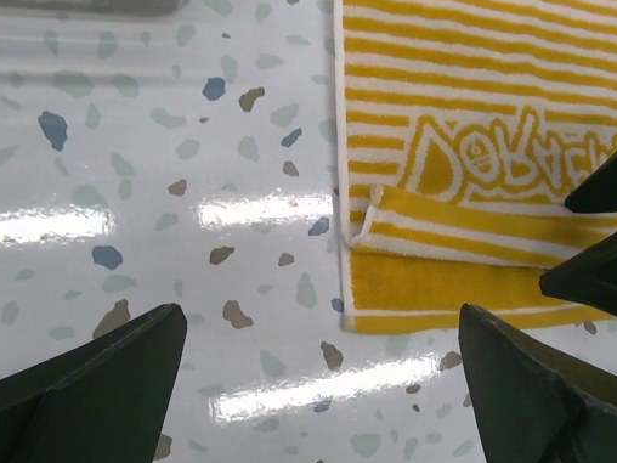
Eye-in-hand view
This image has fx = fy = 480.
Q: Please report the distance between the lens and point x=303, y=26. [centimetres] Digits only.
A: 30.7
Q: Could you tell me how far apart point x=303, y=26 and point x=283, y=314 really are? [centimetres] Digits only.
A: 18.3
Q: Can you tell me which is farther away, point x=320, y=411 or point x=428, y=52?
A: point x=428, y=52
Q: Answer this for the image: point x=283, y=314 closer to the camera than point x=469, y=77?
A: yep
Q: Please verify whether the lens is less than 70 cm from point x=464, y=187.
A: yep
